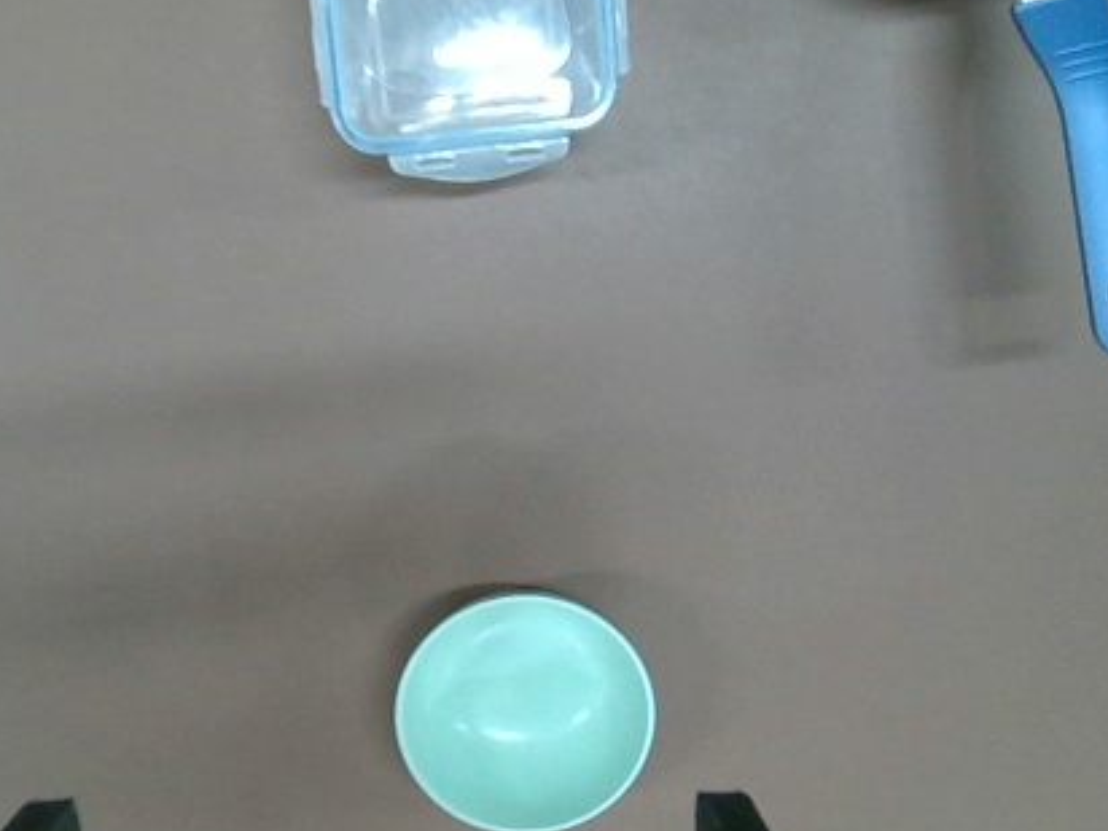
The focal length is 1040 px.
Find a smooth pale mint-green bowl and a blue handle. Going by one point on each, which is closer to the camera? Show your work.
Smooth pale mint-green bowl: at (525, 697), depth ≈ 59.1 cm
Blue handle: at (1071, 28), depth ≈ 44.7 cm
Compare the depths: 44.7 < 59.1
Answer: blue handle
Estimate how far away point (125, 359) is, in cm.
56.3
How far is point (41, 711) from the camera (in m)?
0.604
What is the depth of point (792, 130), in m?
0.531
